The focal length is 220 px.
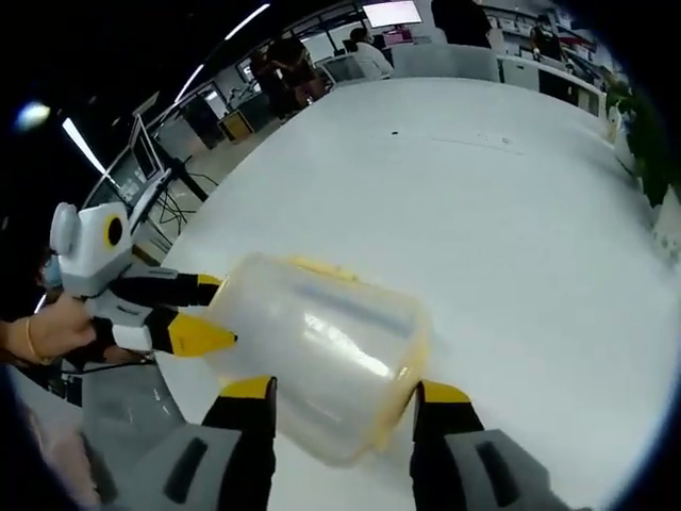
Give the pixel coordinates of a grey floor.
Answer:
(128, 405)

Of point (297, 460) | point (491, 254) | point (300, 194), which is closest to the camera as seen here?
point (297, 460)

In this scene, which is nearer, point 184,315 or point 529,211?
point 184,315

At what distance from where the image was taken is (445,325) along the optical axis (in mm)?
173

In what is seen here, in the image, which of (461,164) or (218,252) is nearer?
(461,164)

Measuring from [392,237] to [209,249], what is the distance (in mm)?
342

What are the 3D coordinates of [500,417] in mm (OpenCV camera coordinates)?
(124, 114, 114)

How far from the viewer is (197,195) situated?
2.421 ft

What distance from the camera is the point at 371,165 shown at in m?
0.325

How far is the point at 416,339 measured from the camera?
0.172m

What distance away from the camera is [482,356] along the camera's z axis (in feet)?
0.483

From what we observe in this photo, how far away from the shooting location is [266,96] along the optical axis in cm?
324.3

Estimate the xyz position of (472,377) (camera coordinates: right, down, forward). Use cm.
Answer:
(10.4, 8.4, 14.2)

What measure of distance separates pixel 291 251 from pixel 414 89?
2.168 feet

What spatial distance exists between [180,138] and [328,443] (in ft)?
21.011

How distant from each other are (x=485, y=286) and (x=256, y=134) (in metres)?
4.440

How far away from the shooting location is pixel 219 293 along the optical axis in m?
0.188

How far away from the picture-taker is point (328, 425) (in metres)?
0.149
